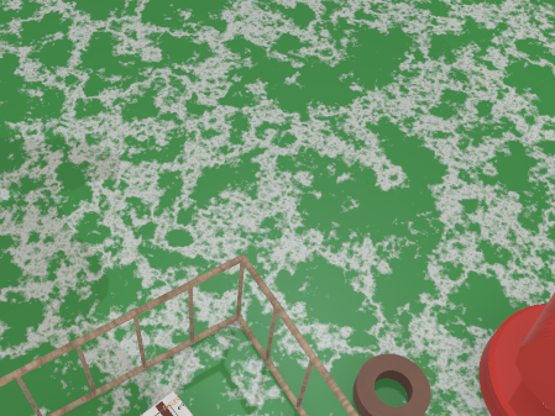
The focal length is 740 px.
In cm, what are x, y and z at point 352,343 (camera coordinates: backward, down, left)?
(-67.9, 12.3, -6.7)

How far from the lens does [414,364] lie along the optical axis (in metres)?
0.652

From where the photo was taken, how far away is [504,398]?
0.626 metres

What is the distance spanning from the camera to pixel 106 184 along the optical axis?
75.4 centimetres

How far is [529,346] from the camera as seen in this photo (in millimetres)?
553

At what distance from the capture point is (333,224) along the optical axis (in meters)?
0.749

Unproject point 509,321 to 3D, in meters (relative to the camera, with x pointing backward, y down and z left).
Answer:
(-0.666, 0.098, -0.200)

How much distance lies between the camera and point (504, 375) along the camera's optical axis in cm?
63.7

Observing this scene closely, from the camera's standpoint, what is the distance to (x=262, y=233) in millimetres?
736

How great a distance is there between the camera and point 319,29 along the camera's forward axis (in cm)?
90.8

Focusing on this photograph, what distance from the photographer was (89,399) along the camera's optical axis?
2.043 feet
